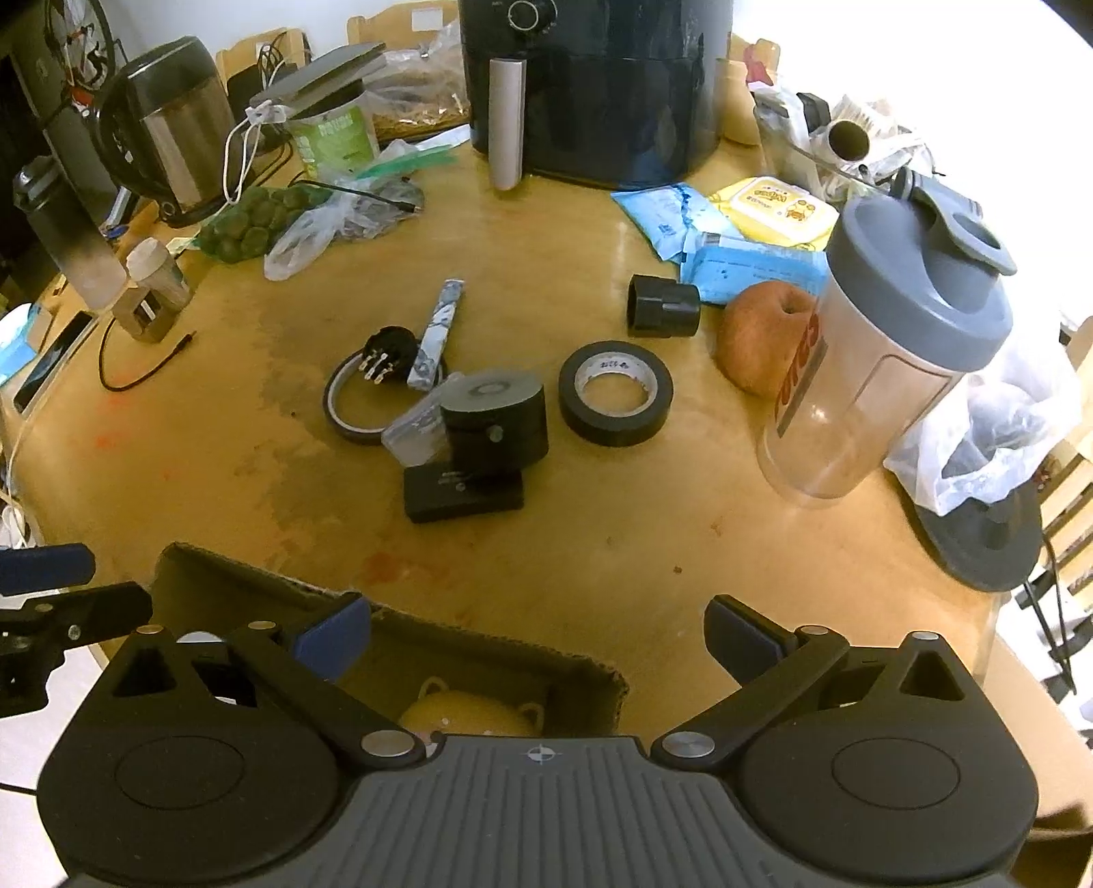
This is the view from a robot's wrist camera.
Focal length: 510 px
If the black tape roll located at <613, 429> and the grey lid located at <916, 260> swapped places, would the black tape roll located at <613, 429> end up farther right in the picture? yes
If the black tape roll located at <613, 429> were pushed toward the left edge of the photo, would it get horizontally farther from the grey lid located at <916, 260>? yes
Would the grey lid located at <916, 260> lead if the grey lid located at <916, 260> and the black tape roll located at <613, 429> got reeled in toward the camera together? yes
